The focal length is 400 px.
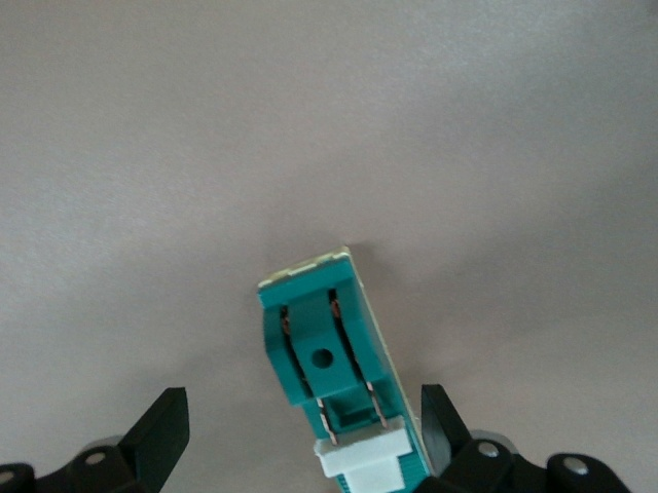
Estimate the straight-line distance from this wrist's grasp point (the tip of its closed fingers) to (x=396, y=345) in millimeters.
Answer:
59

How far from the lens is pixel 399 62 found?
0.572ft

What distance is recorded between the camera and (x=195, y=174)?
0.19 meters

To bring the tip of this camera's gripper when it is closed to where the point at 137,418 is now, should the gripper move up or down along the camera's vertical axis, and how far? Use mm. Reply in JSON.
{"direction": "down", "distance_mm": 34}

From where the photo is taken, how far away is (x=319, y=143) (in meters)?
0.18

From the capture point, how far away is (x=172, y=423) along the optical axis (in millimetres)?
134

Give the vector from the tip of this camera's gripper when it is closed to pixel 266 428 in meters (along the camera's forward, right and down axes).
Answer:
(0.051, -0.024, 0.038)

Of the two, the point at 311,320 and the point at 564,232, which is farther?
the point at 564,232

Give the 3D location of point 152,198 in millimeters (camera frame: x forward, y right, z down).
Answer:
(191, -86, -24)

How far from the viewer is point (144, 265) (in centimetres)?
19.8

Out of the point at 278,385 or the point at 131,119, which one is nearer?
the point at 131,119

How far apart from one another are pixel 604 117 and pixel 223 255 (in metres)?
0.19

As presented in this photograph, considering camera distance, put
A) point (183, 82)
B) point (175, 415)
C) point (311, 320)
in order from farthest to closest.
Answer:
point (183, 82) → point (311, 320) → point (175, 415)

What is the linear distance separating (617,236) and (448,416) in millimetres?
132

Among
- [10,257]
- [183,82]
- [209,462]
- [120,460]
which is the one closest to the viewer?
[120,460]

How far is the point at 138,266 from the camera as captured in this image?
0.20m

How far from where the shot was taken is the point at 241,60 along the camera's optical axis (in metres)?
0.18

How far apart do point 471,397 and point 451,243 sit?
0.275ft

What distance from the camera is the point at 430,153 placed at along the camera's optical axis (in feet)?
0.60

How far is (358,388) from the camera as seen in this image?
16.9 centimetres

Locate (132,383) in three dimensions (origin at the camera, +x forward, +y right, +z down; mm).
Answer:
(212, -107, 73)

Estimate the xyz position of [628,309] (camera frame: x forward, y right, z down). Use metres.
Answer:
(0.195, 0.147, 0.030)

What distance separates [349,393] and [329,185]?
0.09m

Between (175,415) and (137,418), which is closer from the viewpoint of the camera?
(175,415)

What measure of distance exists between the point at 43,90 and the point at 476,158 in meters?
0.20

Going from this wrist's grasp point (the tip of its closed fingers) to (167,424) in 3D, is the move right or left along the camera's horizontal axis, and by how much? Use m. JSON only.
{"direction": "left", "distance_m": 0.043}

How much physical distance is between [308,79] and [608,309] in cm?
18.2
